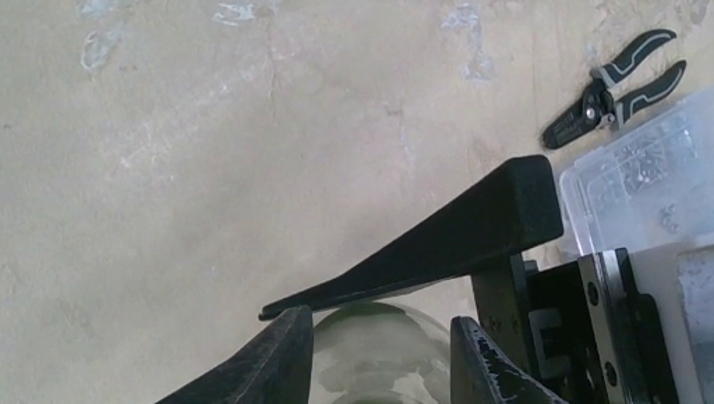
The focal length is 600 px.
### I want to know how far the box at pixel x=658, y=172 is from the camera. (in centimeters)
roughly 47.7 centimeters

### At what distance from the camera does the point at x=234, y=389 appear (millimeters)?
roughly 94 millimeters

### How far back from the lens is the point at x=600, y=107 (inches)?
roughly 18.7 inches

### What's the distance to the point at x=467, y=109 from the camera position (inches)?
roughly 17.0 inches

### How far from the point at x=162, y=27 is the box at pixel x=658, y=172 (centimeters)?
roughly 38.6 centimeters

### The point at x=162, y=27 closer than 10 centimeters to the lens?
no

